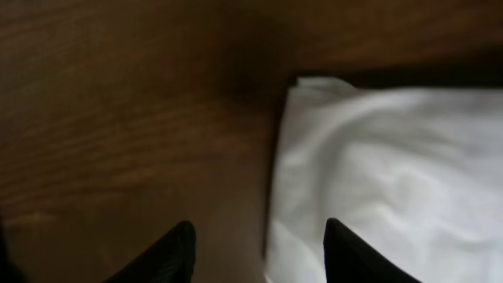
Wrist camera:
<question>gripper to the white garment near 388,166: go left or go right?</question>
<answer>right</answer>
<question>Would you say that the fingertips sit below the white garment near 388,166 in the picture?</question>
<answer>yes</answer>
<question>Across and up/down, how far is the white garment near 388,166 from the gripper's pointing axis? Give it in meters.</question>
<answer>0.117 m right and 0.043 m down</answer>
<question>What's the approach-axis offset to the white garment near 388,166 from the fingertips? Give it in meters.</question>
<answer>0.117 m</answer>
